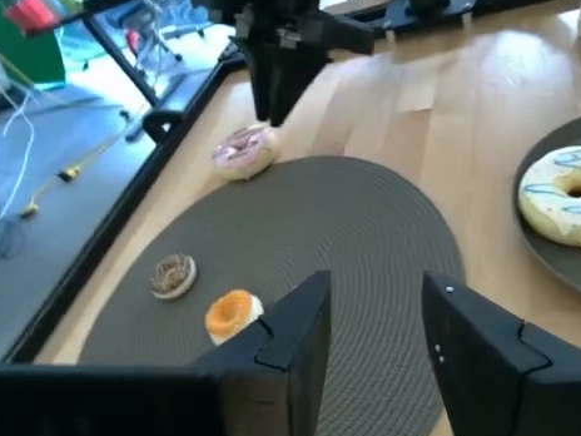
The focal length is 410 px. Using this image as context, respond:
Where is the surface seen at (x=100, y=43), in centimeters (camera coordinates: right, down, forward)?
(-139.9, -130.1, 320.1)

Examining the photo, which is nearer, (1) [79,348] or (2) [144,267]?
(1) [79,348]

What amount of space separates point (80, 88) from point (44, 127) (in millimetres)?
686

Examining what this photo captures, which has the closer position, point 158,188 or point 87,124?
point 158,188

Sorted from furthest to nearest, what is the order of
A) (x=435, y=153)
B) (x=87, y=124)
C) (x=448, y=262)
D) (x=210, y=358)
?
(x=87, y=124) > (x=435, y=153) > (x=448, y=262) > (x=210, y=358)

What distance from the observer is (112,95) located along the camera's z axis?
434.8 centimetres

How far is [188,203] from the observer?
1.764 ft

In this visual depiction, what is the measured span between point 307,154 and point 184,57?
4042mm

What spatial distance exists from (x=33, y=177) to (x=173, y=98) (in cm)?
148.1

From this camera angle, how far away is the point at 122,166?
3.201 meters

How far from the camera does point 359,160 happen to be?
44.0 cm

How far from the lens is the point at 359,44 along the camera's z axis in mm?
310

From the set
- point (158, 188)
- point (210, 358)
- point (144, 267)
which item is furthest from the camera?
point (158, 188)

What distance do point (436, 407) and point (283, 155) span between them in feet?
1.141

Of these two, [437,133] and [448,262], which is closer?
[448,262]

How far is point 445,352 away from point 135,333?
386 millimetres

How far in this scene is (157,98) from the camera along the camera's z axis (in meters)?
3.676

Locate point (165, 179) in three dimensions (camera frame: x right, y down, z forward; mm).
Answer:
(-176, -54, 605)

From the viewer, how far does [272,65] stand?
0.367 metres

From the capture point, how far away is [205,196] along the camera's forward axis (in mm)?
525

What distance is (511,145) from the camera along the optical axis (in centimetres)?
36.3

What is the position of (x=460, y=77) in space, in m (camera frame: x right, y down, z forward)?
(0.204, -0.169, 0.467)

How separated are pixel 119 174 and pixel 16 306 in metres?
1.068
